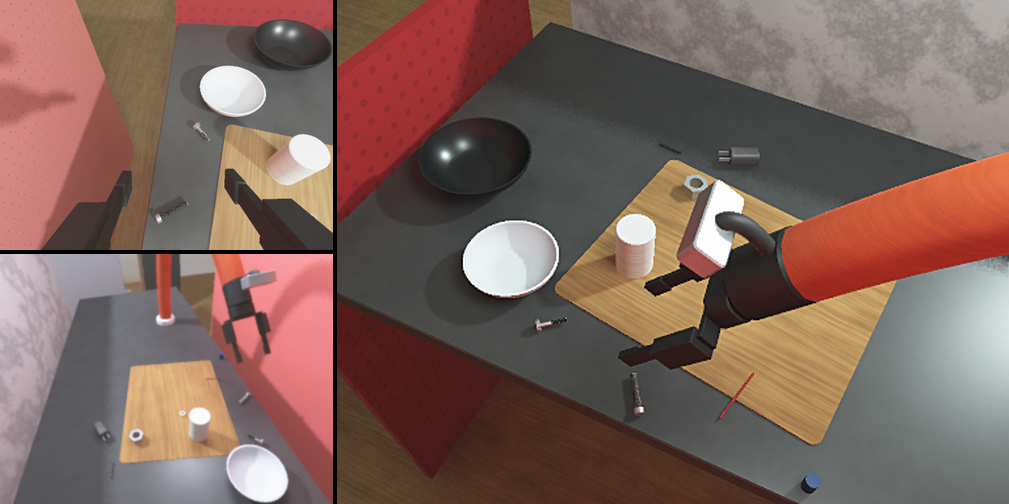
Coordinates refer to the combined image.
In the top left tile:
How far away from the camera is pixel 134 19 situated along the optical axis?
2161 millimetres

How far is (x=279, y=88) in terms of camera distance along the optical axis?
40.7 cm

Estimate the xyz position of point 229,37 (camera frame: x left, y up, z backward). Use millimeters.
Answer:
(-158, 220, -497)

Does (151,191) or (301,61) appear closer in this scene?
(151,191)

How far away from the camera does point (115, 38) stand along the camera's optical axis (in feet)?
6.559

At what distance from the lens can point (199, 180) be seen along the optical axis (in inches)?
12.36

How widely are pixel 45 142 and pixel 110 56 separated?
157.6cm

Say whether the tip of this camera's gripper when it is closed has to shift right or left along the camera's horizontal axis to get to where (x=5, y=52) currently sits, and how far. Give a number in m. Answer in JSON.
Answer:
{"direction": "left", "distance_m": 0.291}

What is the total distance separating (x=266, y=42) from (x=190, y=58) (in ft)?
0.607

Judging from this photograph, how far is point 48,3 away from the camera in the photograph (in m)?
0.435

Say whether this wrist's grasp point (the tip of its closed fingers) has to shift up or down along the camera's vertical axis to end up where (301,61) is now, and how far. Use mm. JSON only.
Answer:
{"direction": "up", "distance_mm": 184}

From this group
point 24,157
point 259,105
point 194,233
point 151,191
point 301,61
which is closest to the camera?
point 194,233

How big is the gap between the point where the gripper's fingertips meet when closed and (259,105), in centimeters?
25.1

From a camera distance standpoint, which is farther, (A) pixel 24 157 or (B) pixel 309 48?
(B) pixel 309 48

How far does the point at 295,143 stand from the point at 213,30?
37.4 cm

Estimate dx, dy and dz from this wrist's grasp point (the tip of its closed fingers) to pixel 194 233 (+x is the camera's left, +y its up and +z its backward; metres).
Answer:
(-0.030, -0.108, -0.118)

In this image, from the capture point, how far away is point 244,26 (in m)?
0.518

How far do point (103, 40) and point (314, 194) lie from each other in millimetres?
2120

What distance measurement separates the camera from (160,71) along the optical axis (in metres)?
1.740

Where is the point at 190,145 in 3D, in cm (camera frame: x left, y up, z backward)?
(-4.3, -3.6, -34.6)

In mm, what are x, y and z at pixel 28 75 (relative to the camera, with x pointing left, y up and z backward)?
(279, 100, -399)

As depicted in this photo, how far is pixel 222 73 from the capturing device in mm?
402

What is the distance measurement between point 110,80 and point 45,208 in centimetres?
135.5

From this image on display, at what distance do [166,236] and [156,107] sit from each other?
129.9cm

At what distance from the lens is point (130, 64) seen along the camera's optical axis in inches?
70.73

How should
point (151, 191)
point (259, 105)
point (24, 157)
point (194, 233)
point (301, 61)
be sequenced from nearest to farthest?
1. point (194, 233)
2. point (151, 191)
3. point (259, 105)
4. point (24, 157)
5. point (301, 61)

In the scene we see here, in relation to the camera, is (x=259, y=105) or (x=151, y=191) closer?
(x=151, y=191)
